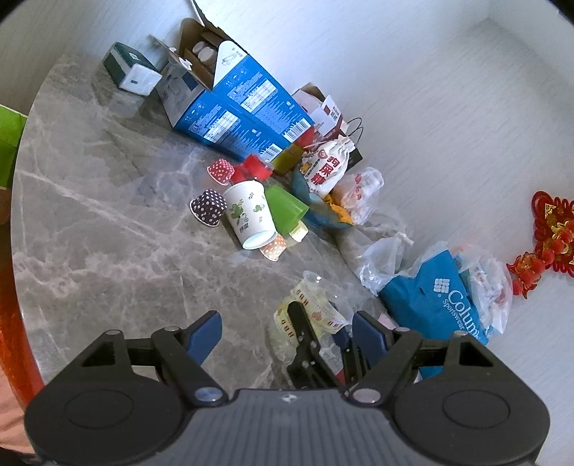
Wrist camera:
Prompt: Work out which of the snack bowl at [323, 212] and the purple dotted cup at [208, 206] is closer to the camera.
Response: The purple dotted cup

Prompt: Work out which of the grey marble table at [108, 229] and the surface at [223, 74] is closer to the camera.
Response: The grey marble table at [108, 229]

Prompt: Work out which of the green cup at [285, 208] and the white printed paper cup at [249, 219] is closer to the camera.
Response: The white printed paper cup

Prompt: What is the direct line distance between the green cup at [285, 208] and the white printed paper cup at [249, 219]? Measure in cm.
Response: 15 centimetres

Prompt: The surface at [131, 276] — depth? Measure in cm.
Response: 20 centimetres

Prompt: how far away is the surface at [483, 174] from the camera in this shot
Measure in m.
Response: 0.88 metres

